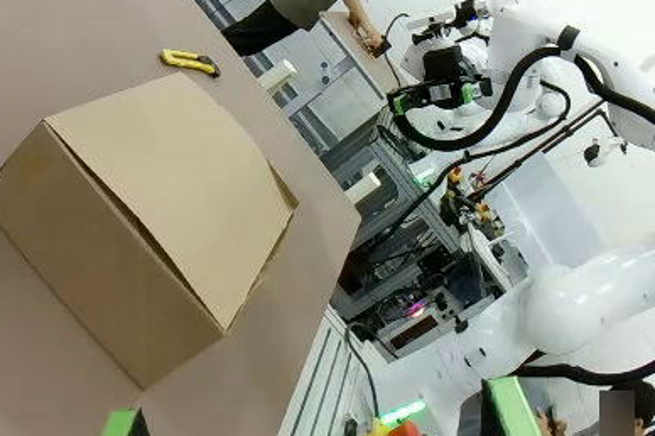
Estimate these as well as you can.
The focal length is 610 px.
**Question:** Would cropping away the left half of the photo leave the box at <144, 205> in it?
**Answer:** no

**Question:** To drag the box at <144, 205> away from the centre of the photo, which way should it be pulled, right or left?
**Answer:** left

